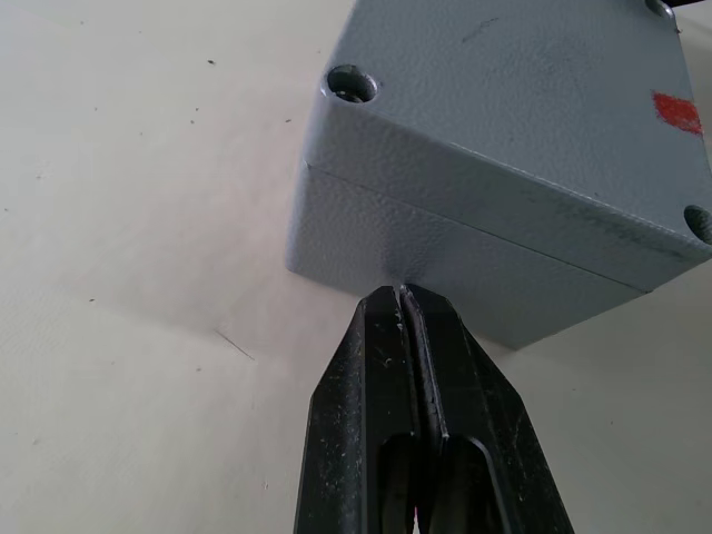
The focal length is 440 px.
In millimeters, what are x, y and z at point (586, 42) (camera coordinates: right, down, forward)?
(46, -44, 86)

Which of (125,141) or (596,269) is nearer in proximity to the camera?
(596,269)

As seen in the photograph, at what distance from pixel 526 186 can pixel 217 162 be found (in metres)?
0.087

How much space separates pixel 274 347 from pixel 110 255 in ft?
0.147

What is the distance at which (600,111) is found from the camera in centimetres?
7.6

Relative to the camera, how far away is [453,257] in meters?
0.083

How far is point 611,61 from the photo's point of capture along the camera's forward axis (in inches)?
3.35

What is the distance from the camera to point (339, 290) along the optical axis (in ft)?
0.366

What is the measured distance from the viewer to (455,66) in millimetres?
71

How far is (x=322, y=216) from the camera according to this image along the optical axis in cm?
8.1

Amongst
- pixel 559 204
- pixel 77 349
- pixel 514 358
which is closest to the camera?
pixel 559 204

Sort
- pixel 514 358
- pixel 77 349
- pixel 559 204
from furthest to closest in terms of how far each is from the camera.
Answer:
pixel 514 358 → pixel 77 349 → pixel 559 204

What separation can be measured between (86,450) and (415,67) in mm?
94

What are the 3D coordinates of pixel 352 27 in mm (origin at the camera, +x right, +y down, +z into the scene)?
(-1, -38, 69)

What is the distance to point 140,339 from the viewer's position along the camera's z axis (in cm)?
9.7

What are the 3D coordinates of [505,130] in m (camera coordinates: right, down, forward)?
(0.023, -0.021, 0.068)

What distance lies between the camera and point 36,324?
0.094m

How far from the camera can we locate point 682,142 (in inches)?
3.02

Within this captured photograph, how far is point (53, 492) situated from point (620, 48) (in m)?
0.142

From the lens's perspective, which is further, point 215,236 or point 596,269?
point 215,236

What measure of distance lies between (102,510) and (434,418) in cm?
6.8

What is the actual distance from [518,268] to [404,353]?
28mm

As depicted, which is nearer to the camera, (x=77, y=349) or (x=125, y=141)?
(x=77, y=349)
